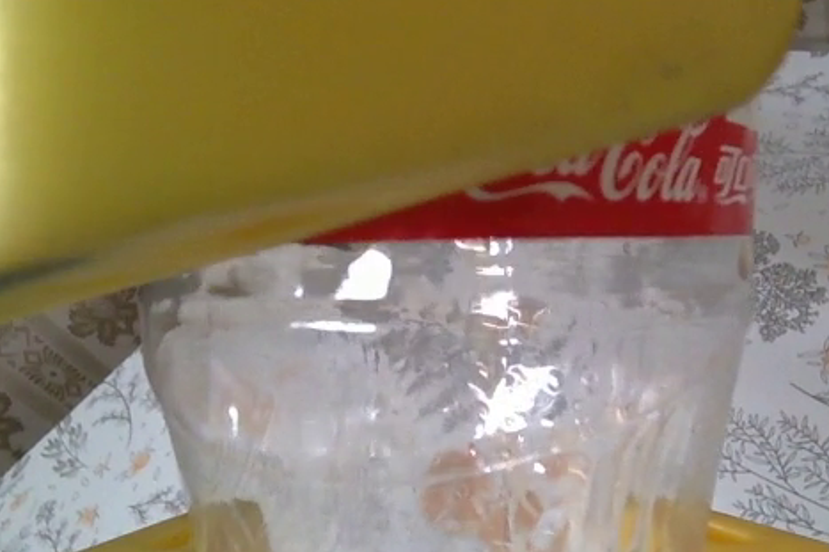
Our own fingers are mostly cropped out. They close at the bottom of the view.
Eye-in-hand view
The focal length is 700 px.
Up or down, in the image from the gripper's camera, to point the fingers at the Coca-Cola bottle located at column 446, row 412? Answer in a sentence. I'd say up.
